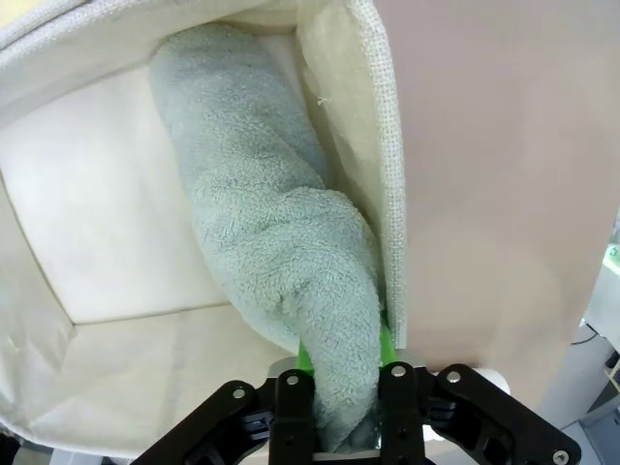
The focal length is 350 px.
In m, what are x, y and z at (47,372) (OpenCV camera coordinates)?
(-0.226, 0.118, 0.227)

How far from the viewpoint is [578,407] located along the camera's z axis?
253.7cm

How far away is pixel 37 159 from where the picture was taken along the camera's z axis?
21.0 centimetres

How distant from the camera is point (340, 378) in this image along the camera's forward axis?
101 mm

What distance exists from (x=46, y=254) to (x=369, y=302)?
0.279 metres

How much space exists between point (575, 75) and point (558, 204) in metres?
0.126

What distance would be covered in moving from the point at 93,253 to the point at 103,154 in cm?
8.7

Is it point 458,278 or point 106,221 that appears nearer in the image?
point 106,221

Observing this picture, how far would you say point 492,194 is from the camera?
266 millimetres

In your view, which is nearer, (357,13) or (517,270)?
(357,13)

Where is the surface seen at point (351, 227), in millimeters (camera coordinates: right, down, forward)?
(16, -3, 131)

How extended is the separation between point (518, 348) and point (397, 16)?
15.59 inches

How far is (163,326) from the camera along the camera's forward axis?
277 mm

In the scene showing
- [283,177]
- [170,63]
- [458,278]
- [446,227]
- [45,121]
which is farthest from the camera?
[458,278]

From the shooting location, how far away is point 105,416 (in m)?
0.202

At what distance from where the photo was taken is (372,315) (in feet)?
0.378

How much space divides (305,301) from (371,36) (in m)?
0.085

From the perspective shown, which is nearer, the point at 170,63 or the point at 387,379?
the point at 387,379

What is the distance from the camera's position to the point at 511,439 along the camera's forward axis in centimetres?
7.0

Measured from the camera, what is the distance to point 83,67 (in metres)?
0.165

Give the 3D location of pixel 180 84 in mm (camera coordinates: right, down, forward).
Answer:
(-66, -78, 160)

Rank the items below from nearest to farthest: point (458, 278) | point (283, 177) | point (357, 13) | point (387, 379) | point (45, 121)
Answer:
1. point (357, 13)
2. point (387, 379)
3. point (283, 177)
4. point (45, 121)
5. point (458, 278)

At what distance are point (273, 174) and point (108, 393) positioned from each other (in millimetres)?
217
